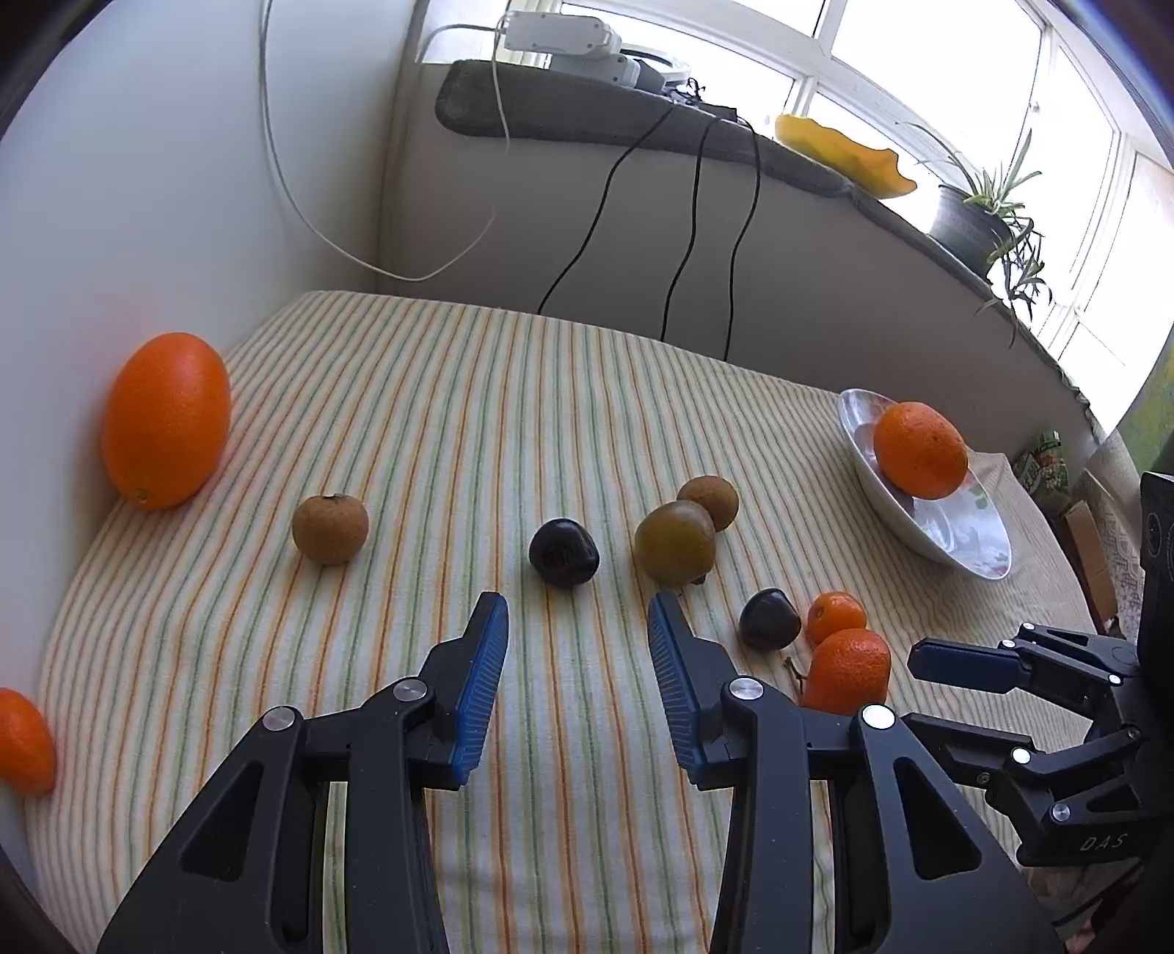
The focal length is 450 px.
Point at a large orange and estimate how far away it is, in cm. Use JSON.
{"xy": [919, 445], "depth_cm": 22.2}
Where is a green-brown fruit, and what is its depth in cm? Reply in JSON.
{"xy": [328, 528], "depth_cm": 13.2}
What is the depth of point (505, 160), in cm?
33.6
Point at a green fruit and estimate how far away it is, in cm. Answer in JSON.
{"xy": [674, 548], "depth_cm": 15.9}
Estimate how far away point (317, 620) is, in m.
0.126
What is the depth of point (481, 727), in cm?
8.1
